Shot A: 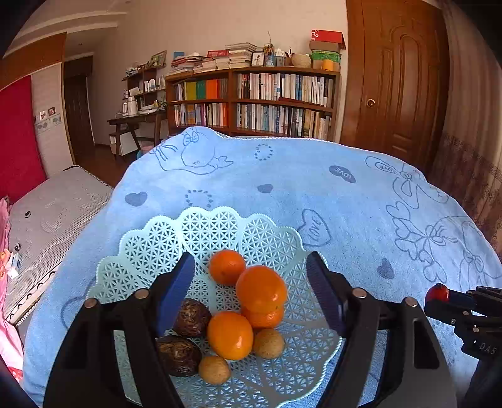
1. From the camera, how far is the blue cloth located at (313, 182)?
38.4 centimeters
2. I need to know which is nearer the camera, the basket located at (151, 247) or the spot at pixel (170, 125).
The basket located at (151, 247)
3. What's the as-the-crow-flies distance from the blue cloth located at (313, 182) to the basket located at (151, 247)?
32.5 centimeters
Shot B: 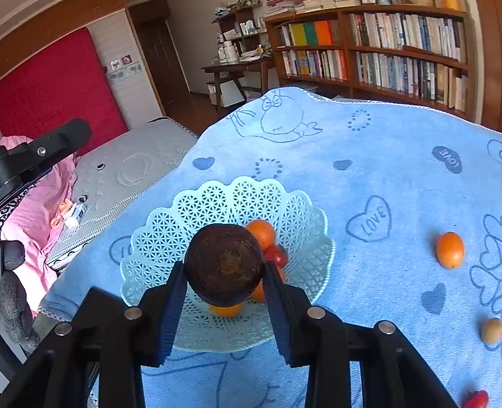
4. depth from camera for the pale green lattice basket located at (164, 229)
28.6 centimeters
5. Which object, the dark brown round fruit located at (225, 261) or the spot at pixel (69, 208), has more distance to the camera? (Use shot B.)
The spot at pixel (69, 208)
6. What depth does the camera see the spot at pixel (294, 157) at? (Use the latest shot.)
41.0 centimeters
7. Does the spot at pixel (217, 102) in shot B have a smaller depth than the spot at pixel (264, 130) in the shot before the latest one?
No
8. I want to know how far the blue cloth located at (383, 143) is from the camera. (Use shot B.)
39.1 centimeters
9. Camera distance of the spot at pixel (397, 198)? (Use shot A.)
34.6 centimeters
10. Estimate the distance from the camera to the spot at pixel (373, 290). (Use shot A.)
18.4 centimeters
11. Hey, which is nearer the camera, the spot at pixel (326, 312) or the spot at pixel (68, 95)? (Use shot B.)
The spot at pixel (326, 312)
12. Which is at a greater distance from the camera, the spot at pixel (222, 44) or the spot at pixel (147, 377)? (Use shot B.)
The spot at pixel (222, 44)
